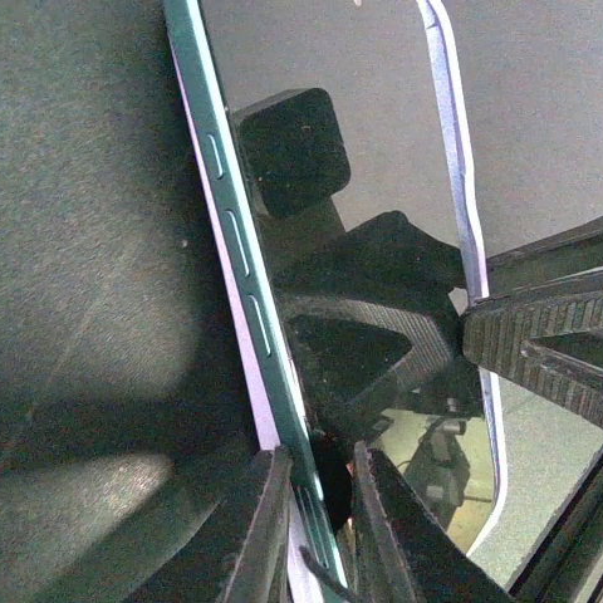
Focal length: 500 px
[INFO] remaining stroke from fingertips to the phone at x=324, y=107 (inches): 2
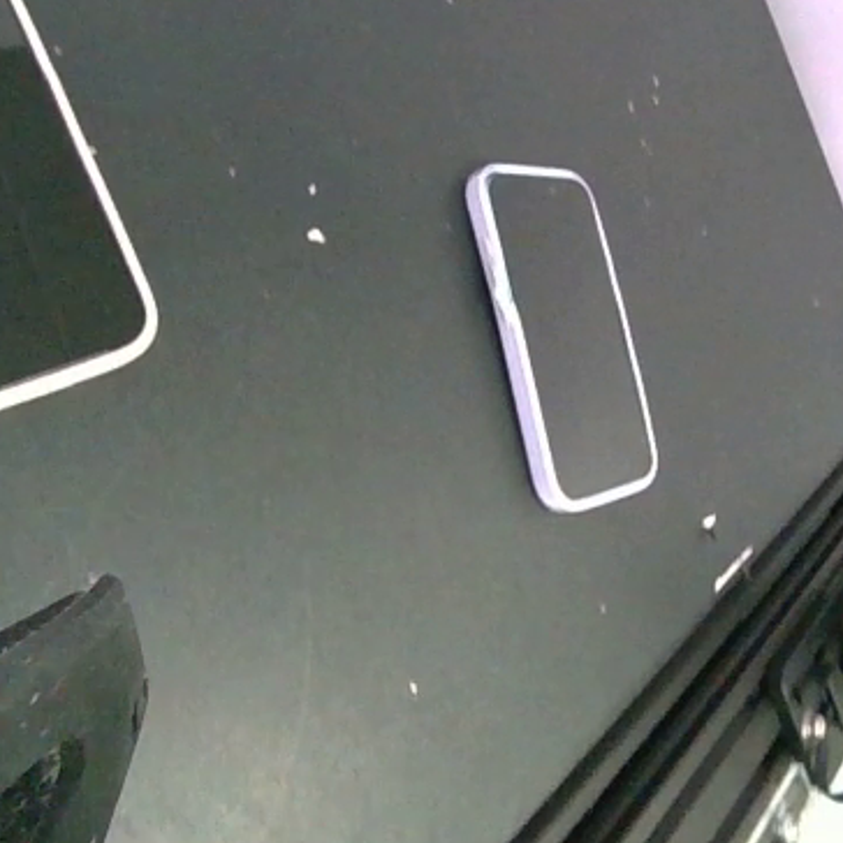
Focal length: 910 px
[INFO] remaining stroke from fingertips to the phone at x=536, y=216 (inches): 12
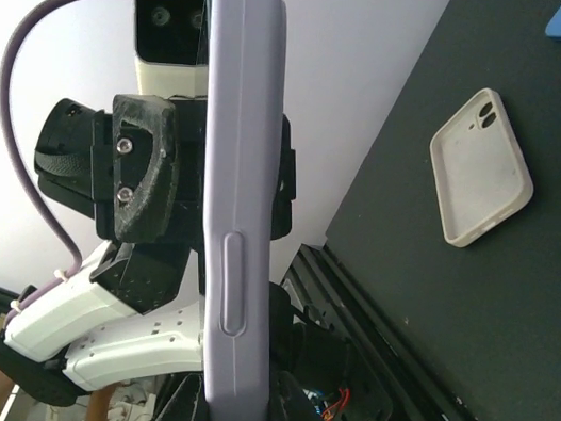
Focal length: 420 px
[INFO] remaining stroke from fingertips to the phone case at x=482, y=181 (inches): 11
